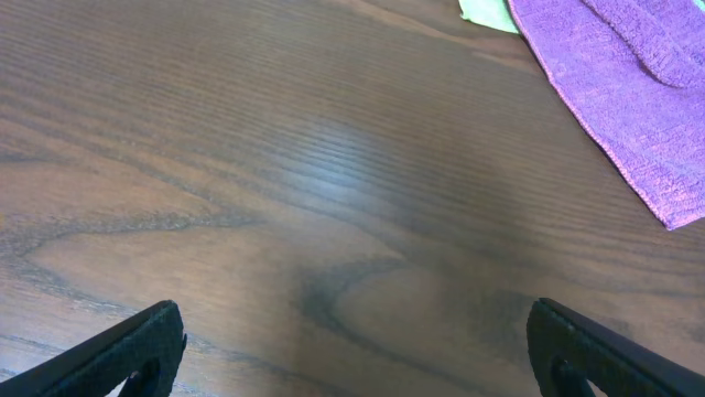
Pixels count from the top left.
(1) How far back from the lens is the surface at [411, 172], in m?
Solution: roughly 0.215m
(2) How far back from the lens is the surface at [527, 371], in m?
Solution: roughly 0.177m
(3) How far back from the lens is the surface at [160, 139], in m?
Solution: roughly 0.194m
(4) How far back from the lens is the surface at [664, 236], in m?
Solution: roughly 0.232m
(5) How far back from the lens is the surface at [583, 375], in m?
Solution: roughly 0.076m
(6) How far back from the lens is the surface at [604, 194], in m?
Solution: roughly 0.237m
